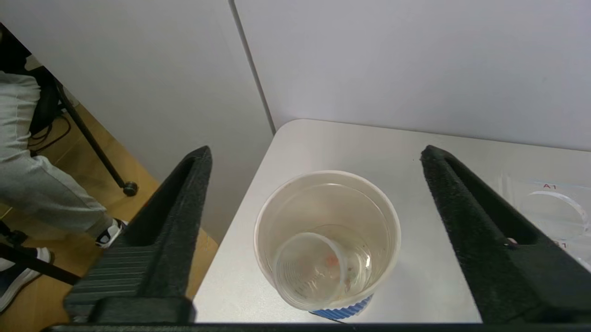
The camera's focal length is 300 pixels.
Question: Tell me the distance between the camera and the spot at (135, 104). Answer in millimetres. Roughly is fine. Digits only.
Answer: 514

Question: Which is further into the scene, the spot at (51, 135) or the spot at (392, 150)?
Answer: spot at (51, 135)

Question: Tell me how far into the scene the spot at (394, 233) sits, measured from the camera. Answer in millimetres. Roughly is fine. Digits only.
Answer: 158

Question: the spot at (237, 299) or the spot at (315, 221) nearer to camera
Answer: spot at (315, 221)

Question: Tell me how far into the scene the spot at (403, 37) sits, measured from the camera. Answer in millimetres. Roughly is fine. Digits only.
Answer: 254

